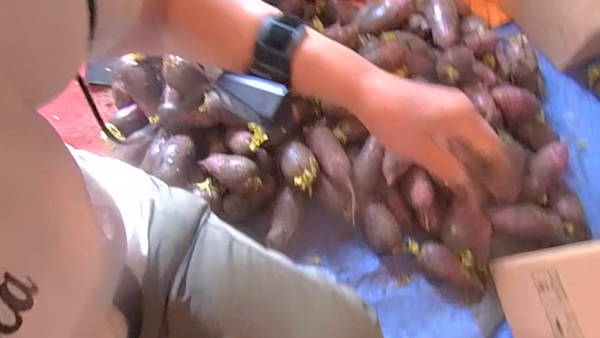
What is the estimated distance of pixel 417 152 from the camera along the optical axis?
0.868ft

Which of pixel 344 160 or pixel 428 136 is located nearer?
pixel 428 136

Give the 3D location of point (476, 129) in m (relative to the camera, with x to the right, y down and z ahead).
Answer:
(0.130, -0.029, 0.247)

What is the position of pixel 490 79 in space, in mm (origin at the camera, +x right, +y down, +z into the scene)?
(472, -221, 829)

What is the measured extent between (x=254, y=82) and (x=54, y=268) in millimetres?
200

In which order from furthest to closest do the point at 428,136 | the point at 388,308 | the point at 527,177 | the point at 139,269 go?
the point at 527,177
the point at 388,308
the point at 139,269
the point at 428,136

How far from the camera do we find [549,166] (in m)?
0.787

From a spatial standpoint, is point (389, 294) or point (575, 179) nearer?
point (389, 294)

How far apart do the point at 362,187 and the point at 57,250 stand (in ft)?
2.028

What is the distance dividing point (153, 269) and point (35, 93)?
8.75 inches

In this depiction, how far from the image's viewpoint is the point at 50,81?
0.201m

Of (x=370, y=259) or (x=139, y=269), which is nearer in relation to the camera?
(x=139, y=269)

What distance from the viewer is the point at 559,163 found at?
0.775 m

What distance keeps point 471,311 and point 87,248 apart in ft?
2.484

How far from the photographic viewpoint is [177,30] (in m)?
0.292

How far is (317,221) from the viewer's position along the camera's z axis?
0.799 meters

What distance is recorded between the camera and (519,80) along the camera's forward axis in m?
0.919

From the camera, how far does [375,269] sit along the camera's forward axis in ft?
2.521

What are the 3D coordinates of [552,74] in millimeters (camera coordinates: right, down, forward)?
(747, -278, 987)

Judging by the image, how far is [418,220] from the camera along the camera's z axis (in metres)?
0.757

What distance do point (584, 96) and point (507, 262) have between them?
63.2cm

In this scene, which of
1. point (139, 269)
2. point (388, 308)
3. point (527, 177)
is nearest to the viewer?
point (139, 269)

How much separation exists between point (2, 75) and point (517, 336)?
87.0 centimetres
